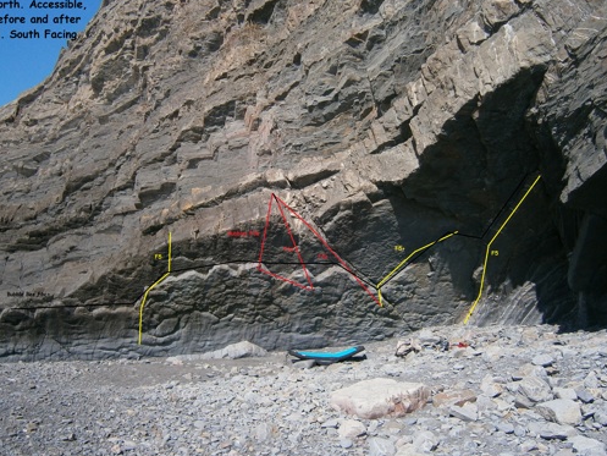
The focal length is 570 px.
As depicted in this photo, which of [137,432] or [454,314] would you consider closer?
[137,432]

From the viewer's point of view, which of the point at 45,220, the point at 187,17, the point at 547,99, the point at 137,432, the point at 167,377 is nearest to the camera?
the point at 137,432

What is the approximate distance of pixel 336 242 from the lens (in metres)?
9.14

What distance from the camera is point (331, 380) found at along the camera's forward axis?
7242 mm

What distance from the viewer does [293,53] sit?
11440mm

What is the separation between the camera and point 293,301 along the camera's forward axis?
9345 millimetres

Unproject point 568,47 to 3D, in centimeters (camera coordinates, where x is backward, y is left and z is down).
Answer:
(-708, -328, -224)

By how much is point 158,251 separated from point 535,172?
6.06 m

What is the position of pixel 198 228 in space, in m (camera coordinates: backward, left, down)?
(-9.50, 1.77, 0.00)

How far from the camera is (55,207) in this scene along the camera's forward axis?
12.9m

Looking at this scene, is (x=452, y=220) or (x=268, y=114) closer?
(x=452, y=220)

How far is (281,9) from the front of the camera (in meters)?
13.2

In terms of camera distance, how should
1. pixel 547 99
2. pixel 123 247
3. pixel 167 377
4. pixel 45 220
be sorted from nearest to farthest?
pixel 547 99 < pixel 167 377 < pixel 123 247 < pixel 45 220

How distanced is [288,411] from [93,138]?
10800mm

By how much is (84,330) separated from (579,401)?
797 cm

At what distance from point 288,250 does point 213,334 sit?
6.52ft

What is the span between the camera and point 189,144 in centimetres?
1167

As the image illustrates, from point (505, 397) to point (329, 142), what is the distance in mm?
5824

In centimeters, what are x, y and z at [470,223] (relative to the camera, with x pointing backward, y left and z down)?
(-890, -262, -8)

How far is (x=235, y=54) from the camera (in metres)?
12.9

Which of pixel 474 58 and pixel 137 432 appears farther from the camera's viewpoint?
pixel 474 58

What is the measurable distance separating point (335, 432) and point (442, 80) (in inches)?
209

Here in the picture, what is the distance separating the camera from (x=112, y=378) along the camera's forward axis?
8735 mm
